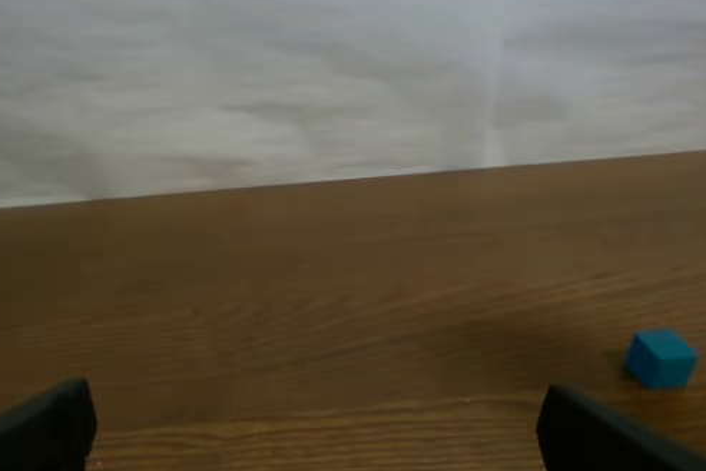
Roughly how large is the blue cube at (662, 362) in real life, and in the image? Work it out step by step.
Real span ≈ 3.8 cm
Edge pixels: (662, 329), (662, 388)
Apparent span = 388 - 329 = 59 px
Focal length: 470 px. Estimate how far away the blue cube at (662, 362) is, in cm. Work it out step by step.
Distance = focal length × real span / apparent span = 470 × 3.8 / 59 = 30.3 cm
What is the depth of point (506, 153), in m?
0.640
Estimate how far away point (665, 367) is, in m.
0.296
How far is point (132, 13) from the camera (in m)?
0.509
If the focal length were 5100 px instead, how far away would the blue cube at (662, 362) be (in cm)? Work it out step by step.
Distance = focal length × real span / apparent span = 5100 × 3.8 / 59 = 328.5 cm
